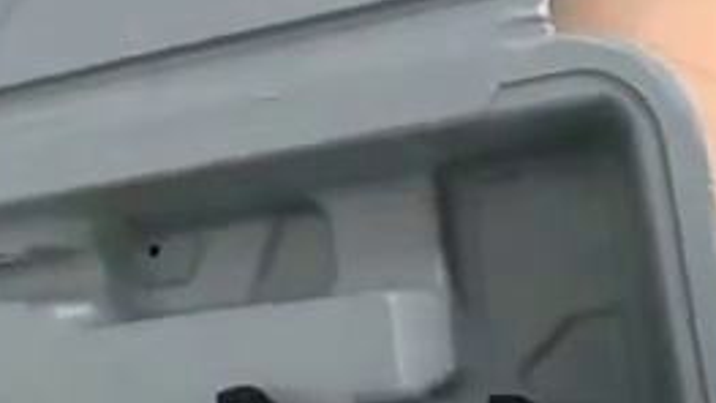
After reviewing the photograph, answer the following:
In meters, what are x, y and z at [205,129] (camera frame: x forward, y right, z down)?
(0.122, -0.021, -0.010)

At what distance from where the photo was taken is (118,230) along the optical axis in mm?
133

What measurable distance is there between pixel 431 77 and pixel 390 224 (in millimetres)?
21

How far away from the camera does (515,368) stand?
0.118m

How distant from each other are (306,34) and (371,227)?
28mm

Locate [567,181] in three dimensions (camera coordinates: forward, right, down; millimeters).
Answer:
(119, 28, -2)

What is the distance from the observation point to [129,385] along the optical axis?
0.124 meters

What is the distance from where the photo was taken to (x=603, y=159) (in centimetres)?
11.8

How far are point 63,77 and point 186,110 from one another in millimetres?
22

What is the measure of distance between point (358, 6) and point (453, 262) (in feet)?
0.120

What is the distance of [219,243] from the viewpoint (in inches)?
5.20

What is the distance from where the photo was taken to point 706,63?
126 millimetres

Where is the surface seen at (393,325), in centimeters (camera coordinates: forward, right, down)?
(11.5, 0.5, 1.6)

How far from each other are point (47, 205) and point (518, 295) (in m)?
0.069

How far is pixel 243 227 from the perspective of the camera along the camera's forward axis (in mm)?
131

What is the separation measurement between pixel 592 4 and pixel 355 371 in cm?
6.3

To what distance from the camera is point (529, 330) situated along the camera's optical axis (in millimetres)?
118

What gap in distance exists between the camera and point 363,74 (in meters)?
0.118
